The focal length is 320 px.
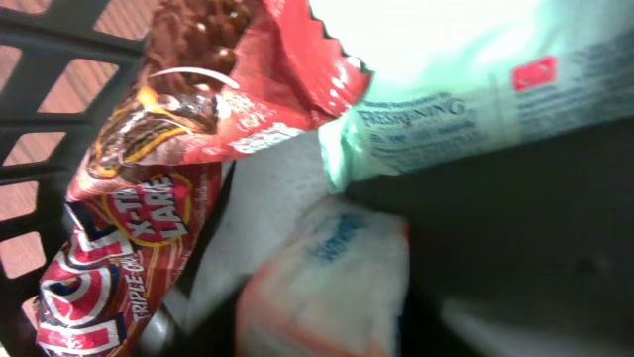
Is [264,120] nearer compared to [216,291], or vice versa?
[264,120]

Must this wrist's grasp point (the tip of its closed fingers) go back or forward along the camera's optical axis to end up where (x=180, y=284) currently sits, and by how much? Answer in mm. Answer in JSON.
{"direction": "forward", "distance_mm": 43}

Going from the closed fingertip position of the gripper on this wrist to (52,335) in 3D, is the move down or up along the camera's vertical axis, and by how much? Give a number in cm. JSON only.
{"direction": "down", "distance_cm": 1.9}

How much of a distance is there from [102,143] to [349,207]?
6.1 cm

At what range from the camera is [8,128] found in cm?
9.2

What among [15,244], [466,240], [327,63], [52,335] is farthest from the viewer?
[15,244]

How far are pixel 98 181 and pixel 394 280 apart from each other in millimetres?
70

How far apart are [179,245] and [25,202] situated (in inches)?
2.82

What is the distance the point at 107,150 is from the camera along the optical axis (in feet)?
0.226

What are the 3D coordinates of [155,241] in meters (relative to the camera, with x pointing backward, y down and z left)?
(-0.098, 0.019, 0.050)

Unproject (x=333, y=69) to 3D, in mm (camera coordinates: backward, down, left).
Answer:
(-59, -20, -2)

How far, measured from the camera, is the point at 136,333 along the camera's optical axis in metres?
0.120

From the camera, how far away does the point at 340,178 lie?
0.290ft

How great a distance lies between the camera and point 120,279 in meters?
0.106

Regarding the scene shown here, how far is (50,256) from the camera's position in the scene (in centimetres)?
13.8

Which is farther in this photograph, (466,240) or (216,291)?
(216,291)

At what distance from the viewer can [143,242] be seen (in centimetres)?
9.5

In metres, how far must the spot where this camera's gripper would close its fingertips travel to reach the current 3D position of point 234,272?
0.044

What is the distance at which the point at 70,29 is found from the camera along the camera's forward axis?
75 millimetres

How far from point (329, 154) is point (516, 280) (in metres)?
0.055

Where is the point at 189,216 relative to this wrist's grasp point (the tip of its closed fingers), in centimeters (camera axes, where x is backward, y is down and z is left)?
(-0.8, -2.2, 4.1)

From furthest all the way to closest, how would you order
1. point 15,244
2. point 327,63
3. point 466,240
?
point 15,244 > point 466,240 > point 327,63

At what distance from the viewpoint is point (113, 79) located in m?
0.096

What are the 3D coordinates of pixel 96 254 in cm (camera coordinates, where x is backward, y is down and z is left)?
(-8.7, 2.1, 6.1)
